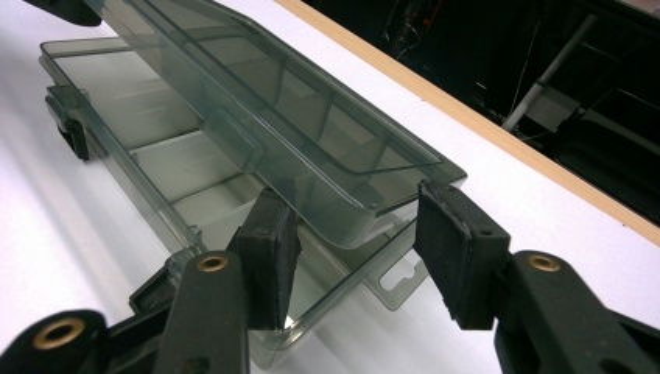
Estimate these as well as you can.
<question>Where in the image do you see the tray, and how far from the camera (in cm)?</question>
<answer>(147, 156), 14.6 centimetres</answer>
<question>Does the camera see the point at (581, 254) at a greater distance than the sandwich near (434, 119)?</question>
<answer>Can't see any sandwich</answer>
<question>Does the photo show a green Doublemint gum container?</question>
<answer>No</answer>
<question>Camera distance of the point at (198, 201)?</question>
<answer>About 18.1 centimetres</answer>
